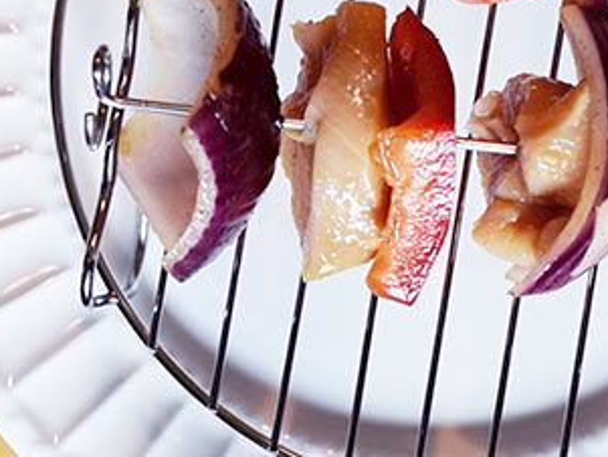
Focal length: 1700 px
Operator: Report the depth value at the red onion wedge seen at (221, 122). Answer in millimetres.
Robot: roughly 357 millimetres
Operator: I'm wondering how far the metal skewer seen at (483, 142) is from the red onion wedge seen at (221, 122). Answer in millimetres.
Robot: roughly 63 millimetres
Operator: Is the metal skewer seen at (483, 142) more distant from the camera than 600 millimetres? True or false?
Robot: false
